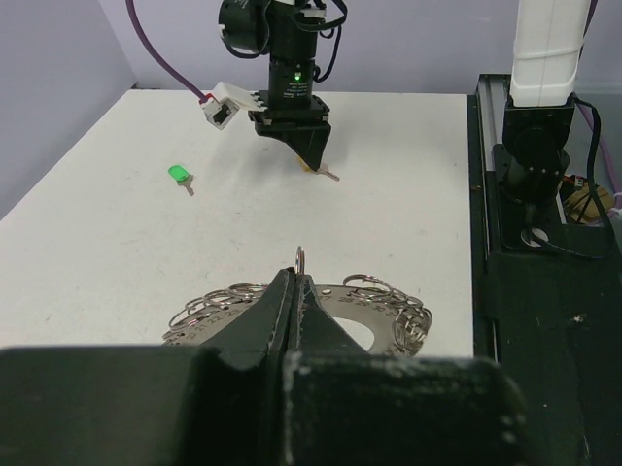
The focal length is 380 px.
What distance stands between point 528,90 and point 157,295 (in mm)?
471

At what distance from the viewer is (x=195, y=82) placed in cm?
83.6

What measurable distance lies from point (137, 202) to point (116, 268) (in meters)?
0.13

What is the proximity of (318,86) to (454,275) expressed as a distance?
0.51 meters

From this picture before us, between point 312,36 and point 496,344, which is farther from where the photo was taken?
point 312,36

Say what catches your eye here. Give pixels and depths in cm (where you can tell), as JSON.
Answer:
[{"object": "black rail", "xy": [481, 214], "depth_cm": 49.5}, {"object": "keyring", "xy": [375, 310]}]

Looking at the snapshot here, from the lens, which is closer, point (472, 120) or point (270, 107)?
point (270, 107)

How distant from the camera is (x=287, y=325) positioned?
0.09 m

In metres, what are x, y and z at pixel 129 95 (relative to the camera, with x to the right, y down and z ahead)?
(-0.387, -0.306, 0.817)

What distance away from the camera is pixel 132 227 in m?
0.55

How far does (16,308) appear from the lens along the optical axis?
0.48m

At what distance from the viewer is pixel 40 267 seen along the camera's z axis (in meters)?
0.52

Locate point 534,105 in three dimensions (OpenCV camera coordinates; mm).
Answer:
(231, -135, 388)

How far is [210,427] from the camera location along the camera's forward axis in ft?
0.14

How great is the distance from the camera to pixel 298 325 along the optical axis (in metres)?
0.09

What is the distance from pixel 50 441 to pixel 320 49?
2.573 feet

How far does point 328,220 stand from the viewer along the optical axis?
20.31 inches

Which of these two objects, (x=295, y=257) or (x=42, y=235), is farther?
(x=42, y=235)
